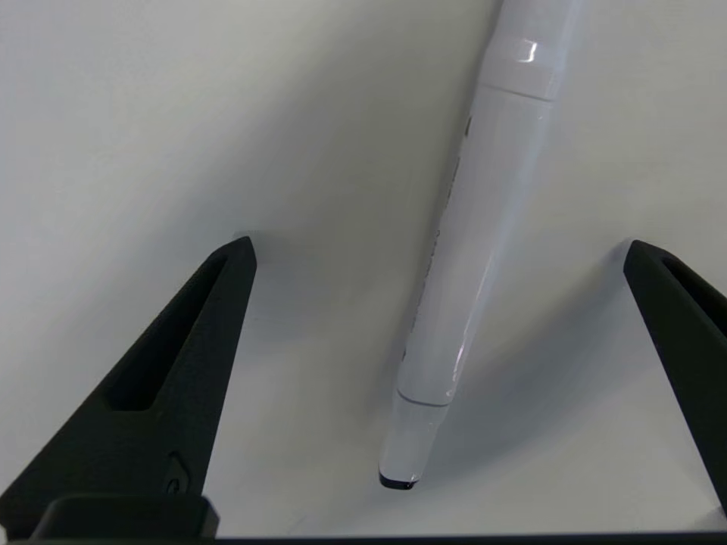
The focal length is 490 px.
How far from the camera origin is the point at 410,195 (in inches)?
4.80

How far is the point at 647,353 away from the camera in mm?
136

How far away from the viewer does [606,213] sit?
0.392 feet

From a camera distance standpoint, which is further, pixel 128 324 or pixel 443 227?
pixel 128 324

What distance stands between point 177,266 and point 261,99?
0.051 meters

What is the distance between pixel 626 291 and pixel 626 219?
21 millimetres

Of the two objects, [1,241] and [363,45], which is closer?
[363,45]

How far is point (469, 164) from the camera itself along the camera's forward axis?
0.352 ft

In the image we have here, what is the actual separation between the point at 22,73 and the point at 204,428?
9.2 cm

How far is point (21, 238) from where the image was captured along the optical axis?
136mm

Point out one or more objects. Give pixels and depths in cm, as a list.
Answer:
- marker [467,250]: 11.4 cm

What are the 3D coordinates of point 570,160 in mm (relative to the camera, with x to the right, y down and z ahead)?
(51, -27, 115)

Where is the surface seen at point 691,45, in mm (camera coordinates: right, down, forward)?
(73, -51, 102)

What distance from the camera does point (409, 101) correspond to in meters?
0.112

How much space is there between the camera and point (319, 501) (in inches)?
6.76

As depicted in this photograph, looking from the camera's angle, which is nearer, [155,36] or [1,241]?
[155,36]

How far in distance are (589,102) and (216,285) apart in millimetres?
92

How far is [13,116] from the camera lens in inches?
4.80
